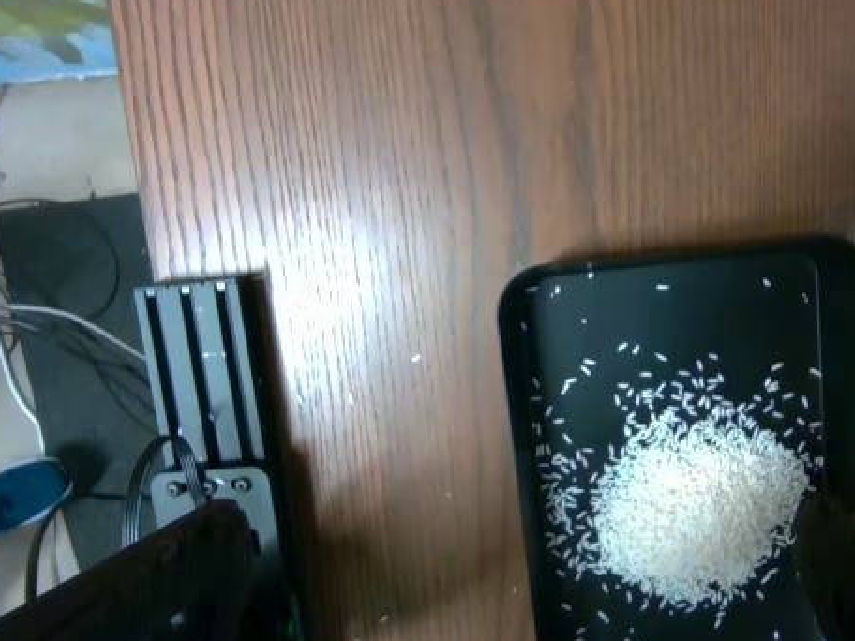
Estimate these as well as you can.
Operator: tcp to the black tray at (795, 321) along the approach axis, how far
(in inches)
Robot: 9.3 inches
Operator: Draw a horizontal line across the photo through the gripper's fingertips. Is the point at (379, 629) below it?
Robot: Yes
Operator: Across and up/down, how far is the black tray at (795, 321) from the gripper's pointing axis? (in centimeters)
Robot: Right 15.8 centimeters, down 8.3 centimeters
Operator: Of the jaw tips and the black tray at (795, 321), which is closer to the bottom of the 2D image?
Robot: The jaw tips
